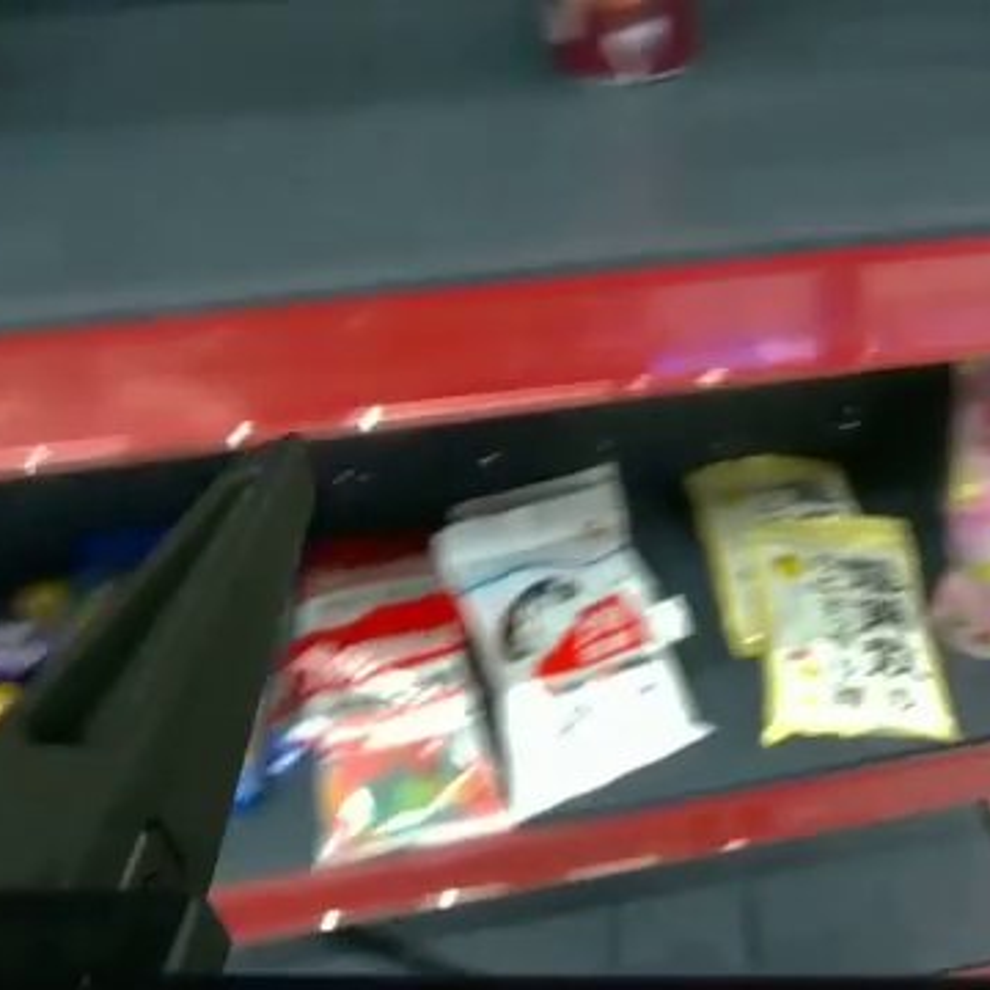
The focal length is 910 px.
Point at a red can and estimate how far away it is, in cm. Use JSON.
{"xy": [647, 45], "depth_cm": 37.8}
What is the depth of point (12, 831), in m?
0.070
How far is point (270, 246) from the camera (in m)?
0.304
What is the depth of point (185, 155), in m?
0.355
